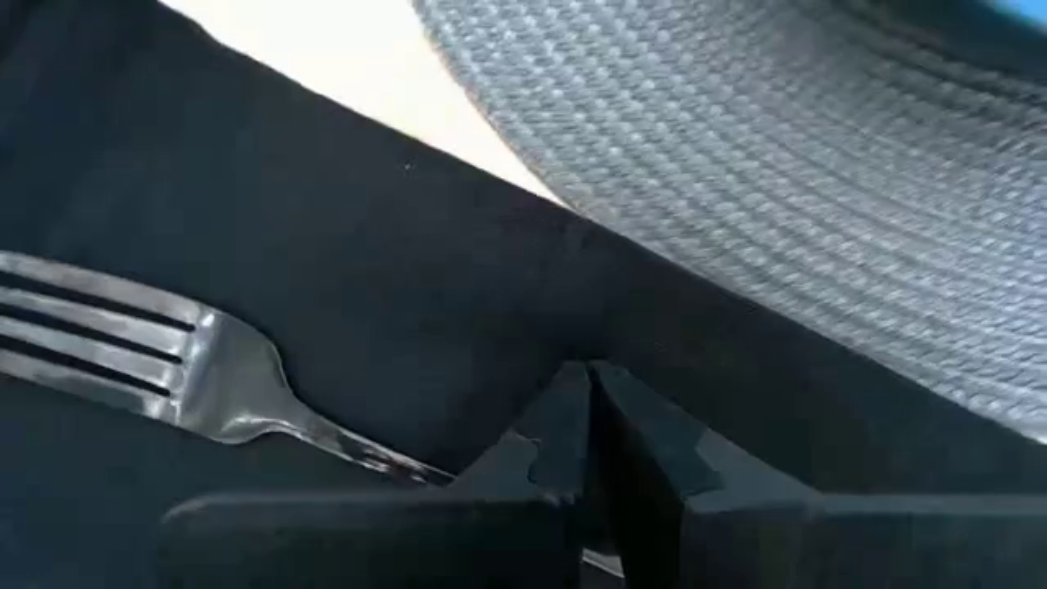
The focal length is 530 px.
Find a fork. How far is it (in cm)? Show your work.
Position in the image: (213, 390)
Edges: (204, 435), (240, 321)
Apparent span = √((240 - 204)² + (435 - 321)²) = 120 px
Actual span ≈ 2.4 cm
Distance from the camera = focal length × actual span / apparent span = 530 × 2.4 / 120 = 10.6 cm
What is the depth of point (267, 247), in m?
0.11
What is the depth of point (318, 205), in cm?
11.1
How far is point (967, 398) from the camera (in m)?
0.11
